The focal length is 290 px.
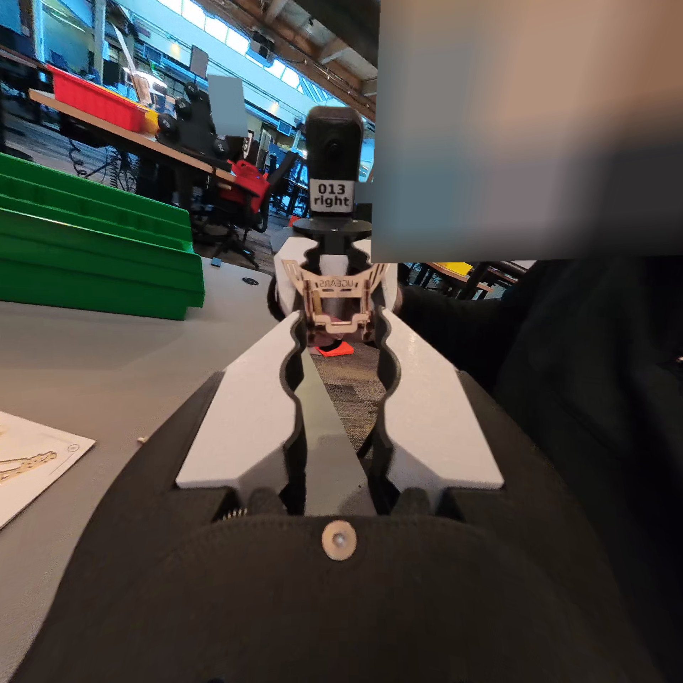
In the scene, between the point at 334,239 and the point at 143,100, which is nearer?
the point at 334,239

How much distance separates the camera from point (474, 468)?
6.5cm

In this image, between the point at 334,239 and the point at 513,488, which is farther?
the point at 334,239

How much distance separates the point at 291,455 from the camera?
0.071m

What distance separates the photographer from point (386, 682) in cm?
3.6

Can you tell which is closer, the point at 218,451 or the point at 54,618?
the point at 54,618

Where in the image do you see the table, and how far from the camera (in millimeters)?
(164, 370), 308 millimeters

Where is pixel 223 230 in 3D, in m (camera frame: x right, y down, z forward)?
(-1.301, -1.230, 3.170)

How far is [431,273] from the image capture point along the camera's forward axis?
127.15 inches

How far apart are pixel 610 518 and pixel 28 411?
0.398 metres

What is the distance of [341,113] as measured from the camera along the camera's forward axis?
21.2cm

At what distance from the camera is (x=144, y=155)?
51.45 inches

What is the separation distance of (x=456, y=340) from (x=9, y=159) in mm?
621

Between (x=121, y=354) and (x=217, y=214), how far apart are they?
7.902 feet

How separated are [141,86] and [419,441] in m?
3.591

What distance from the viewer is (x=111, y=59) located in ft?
16.394

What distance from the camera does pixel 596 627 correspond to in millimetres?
43

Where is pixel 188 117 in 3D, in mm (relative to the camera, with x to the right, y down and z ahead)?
(-747, -1087, 1394)
